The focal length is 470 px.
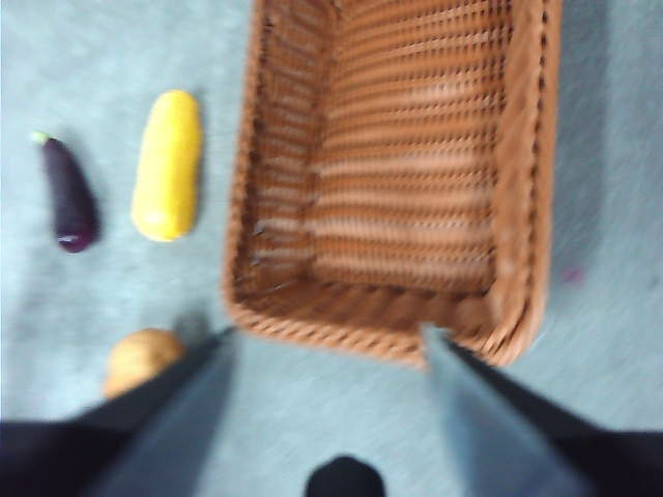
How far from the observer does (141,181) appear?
40.1 centimetres

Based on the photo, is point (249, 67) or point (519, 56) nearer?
point (519, 56)

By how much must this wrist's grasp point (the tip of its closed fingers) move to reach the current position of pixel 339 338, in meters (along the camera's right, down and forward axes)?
(0.000, 0.023, 0.117)

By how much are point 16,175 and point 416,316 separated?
0.55m

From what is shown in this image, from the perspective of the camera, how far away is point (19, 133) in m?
0.57

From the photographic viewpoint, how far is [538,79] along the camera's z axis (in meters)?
0.22

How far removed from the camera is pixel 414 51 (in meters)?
0.31

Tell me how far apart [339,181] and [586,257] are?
0.16 meters

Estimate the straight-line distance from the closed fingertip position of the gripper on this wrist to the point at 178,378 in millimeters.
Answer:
51

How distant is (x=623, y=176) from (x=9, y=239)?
620mm

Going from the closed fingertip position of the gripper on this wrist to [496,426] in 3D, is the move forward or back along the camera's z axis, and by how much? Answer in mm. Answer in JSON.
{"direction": "back", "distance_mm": 45}

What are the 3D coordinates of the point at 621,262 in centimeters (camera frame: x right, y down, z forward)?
(14.8, 0.8, 24.7)

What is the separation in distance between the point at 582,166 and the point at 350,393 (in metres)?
0.20

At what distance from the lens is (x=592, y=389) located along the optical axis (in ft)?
0.81

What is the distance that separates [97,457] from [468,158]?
26.3 centimetres

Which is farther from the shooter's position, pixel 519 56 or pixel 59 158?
pixel 59 158

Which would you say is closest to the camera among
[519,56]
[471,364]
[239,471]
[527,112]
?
[471,364]

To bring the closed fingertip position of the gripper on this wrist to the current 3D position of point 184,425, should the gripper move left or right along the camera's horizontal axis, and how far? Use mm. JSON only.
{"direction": "left", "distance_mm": 29}

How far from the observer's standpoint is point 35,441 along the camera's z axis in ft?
0.18

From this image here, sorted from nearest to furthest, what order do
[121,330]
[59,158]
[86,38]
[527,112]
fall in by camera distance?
1. [527,112]
2. [121,330]
3. [59,158]
4. [86,38]

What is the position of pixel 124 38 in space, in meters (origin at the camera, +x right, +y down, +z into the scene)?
(-0.226, -0.219, 0.493)

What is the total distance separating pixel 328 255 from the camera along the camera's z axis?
327 mm

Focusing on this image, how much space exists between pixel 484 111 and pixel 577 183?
0.07 m

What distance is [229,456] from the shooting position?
356 millimetres

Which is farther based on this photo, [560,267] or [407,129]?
[407,129]

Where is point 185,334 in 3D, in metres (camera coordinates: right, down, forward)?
(-0.129, 0.074, 0.394)

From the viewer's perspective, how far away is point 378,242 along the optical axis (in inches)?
12.20
